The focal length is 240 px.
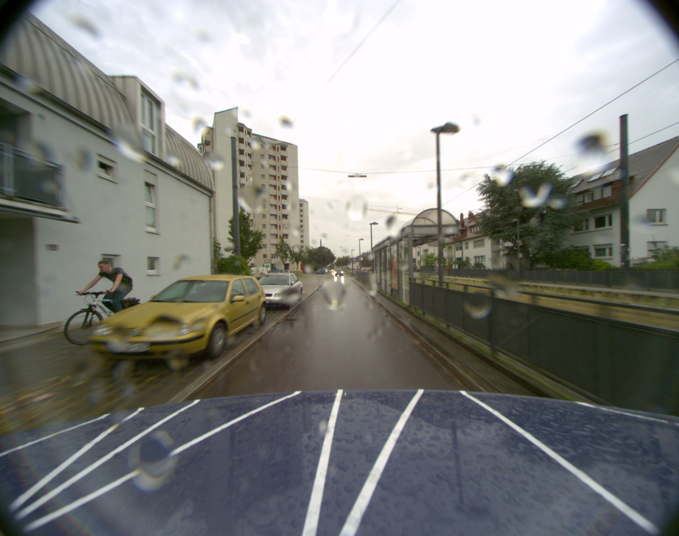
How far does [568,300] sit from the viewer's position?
10125mm

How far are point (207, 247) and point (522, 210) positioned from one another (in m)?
33.3

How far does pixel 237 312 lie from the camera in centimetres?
513

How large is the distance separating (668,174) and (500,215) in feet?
40.1

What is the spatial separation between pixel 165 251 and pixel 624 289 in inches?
804

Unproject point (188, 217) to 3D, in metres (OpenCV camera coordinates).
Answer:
(-7.06, -2.46, 11.03)

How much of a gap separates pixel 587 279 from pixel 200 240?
66.7ft

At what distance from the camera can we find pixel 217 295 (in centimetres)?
653

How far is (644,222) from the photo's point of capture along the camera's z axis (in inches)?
800

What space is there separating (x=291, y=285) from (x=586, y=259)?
28.0 meters

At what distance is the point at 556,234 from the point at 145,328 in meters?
30.5

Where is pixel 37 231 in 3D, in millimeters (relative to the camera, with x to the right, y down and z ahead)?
(-7067, -920, 5564)

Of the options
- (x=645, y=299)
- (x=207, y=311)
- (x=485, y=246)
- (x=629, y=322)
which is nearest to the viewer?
(x=207, y=311)

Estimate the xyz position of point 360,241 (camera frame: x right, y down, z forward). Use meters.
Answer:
(2.23, -3.31, 26.94)

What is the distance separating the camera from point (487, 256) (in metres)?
39.5

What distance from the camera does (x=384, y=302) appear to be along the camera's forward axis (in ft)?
32.8

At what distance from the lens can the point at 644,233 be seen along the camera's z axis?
20.3m

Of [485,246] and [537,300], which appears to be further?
[485,246]

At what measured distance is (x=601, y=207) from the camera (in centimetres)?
2202

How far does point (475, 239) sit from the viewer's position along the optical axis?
42899 mm

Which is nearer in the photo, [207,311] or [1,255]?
[207,311]

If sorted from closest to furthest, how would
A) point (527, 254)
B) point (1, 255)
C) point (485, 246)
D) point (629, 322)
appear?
point (1, 255), point (629, 322), point (527, 254), point (485, 246)

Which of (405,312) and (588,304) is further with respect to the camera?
(588,304)
